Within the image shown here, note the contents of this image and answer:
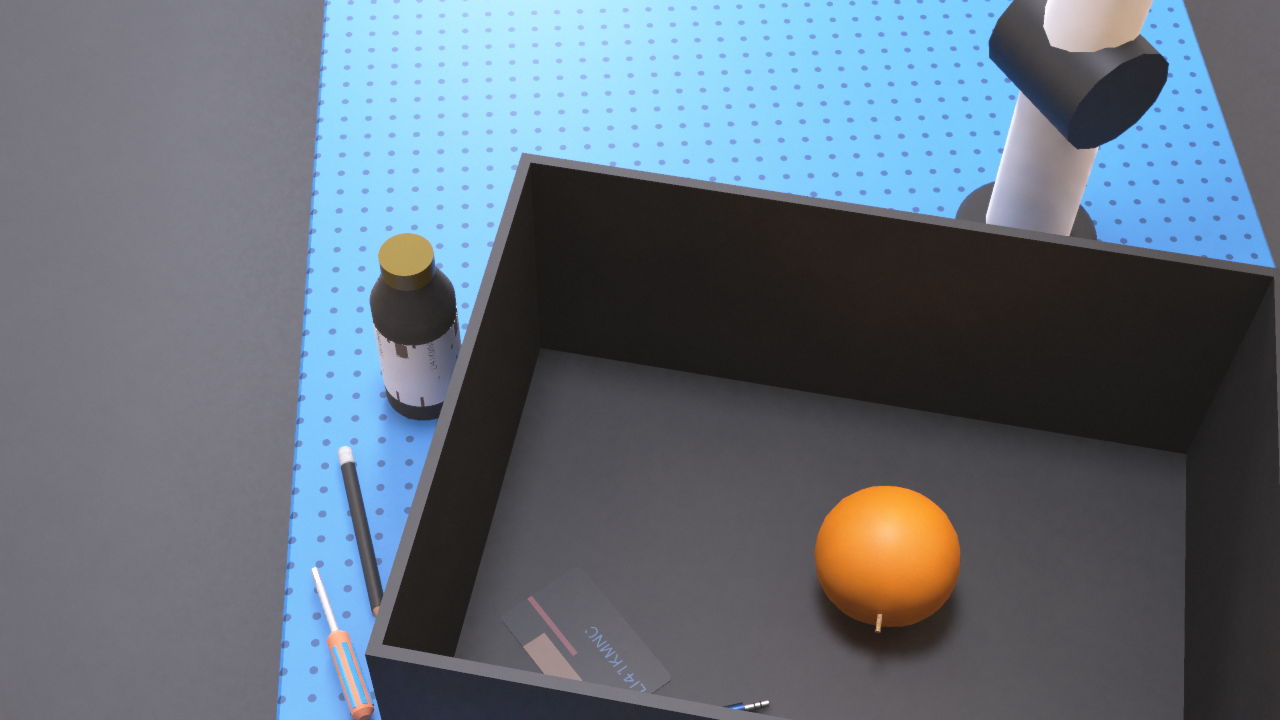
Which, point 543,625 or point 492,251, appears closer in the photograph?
point 492,251

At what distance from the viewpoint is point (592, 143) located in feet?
3.826

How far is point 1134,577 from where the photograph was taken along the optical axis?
0.976 metres

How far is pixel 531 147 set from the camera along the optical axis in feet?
3.817

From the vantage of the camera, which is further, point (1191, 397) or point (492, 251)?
point (1191, 397)

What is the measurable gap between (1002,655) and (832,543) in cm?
11.8

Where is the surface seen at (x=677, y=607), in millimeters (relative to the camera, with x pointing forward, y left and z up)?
(961, -21, -136)

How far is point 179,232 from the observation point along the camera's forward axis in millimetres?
1967

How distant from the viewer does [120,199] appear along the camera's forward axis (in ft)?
6.543

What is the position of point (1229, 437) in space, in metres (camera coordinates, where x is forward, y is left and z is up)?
(0.927, -0.313, -0.041)

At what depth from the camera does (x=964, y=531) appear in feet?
3.254

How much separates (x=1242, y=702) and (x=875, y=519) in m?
0.199

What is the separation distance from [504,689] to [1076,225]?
1.690ft

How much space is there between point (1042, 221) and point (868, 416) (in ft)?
0.510

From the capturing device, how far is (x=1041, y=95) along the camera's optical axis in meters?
0.951

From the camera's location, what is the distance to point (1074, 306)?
93.7 centimetres

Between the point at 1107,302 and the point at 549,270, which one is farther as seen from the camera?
the point at 549,270
